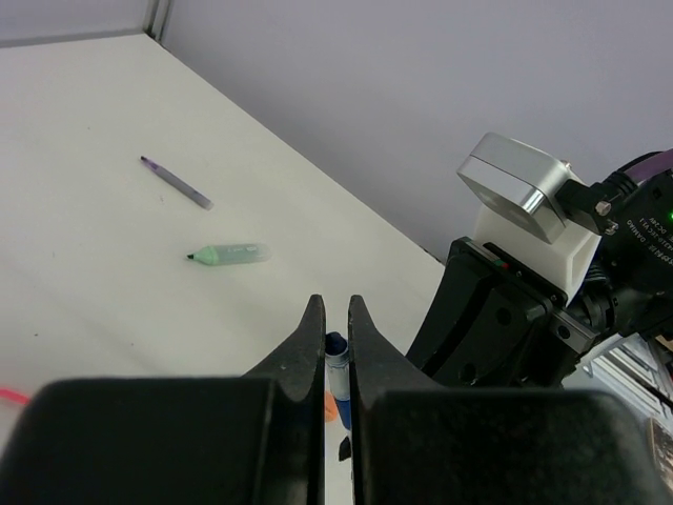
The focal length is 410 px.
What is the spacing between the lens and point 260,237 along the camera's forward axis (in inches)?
21.15

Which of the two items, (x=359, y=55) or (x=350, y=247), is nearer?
(x=350, y=247)

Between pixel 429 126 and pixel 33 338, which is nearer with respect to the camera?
pixel 33 338

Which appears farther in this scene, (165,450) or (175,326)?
(175,326)

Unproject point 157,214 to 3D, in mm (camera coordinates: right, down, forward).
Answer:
(-213, -46, 472)

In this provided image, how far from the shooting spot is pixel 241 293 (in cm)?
46.5

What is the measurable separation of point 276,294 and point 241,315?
5.7 cm

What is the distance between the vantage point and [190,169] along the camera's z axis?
54.8cm

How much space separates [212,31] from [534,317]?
0.763 meters

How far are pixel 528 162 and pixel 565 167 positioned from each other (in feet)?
0.044

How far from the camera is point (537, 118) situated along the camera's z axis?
2.069 feet

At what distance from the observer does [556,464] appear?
3.0cm

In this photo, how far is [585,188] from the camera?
154 millimetres

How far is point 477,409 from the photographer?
33 millimetres

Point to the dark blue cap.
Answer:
(337,345)

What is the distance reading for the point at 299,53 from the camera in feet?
2.292

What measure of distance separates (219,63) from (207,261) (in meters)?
0.471

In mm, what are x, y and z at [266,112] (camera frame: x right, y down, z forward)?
(-142, -267, 772)
